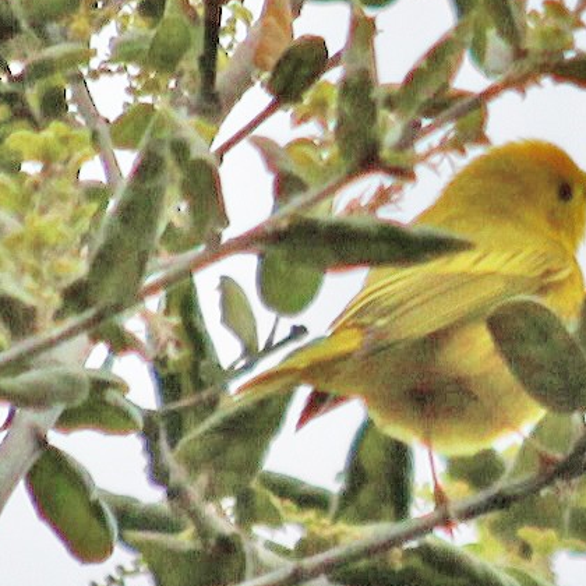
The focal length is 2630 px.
At what distance from the camera does the yellow bird appear?
[a] 722 mm [b] 3445 mm [c] 1577 mm
-> a
Could you estimate how far the surface at (17, 20) is from the camera?
[a] 533 mm [b] 1381 mm [c] 2224 mm [d] 858 mm
-> a
depth from camera for the surface at (56, 101)
[a] 849 mm [b] 371 mm [c] 561 mm [d] 1284 mm
-> c
In this photo, does the surface at (408, 170) lie less than 260 mm from the point the shot was taken from?
[a] Yes [b] No
-> b
i need the depth for the surface at (521, 23)
[a] 224 mm [b] 474 mm
-> b
